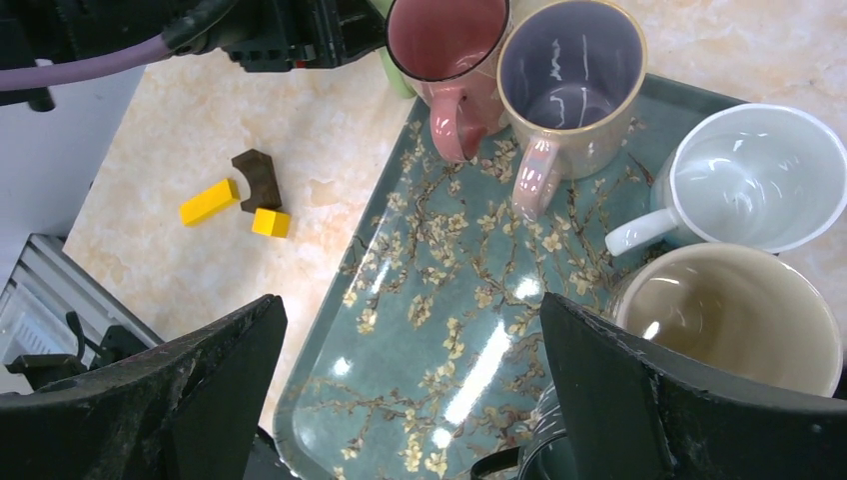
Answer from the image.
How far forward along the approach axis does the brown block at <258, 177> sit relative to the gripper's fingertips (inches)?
roughly 10.7in
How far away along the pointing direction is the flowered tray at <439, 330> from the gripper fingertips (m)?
roughly 0.108m
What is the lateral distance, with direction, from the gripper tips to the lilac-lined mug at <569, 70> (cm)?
11.7cm to the right
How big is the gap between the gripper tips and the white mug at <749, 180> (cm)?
roughly 30.1cm
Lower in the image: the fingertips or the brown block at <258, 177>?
the fingertips
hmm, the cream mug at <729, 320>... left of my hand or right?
right
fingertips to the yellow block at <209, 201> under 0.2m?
no
